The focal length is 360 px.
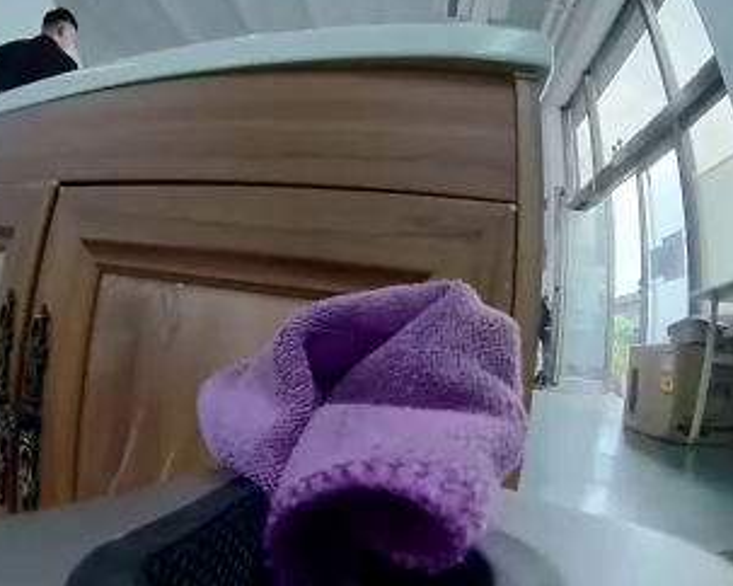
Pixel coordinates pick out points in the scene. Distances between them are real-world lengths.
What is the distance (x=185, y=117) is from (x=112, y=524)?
206 mm

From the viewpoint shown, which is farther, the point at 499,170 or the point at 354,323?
the point at 499,170

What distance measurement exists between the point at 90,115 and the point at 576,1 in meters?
5.657

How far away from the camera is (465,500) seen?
65 mm

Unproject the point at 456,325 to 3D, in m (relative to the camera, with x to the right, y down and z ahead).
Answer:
(0.023, 0.008, 0.094)

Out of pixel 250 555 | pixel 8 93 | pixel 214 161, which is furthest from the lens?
pixel 8 93

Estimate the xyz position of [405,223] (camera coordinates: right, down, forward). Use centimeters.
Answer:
(1.8, -3.1, 16.2)

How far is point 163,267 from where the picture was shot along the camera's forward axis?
0.174 m

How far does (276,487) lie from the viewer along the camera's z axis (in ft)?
0.254

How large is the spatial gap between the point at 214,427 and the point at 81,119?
24.5 cm

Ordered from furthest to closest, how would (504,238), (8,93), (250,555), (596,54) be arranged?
1. (596,54)
2. (8,93)
3. (504,238)
4. (250,555)

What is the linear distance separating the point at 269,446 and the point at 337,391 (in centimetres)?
2.2

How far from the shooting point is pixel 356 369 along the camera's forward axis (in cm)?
9.5

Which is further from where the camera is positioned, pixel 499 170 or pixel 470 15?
pixel 470 15

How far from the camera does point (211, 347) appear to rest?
0.550 feet

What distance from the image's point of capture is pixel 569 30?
398.9 centimetres

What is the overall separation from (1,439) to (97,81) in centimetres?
26.0

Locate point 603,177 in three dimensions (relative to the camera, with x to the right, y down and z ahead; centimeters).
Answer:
(289.6, -135.3, 398.1)

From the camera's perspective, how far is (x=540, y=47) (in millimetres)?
162

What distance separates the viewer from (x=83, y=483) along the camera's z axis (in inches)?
6.38

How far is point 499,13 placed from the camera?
4274mm

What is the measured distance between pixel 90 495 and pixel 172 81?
0.259 m
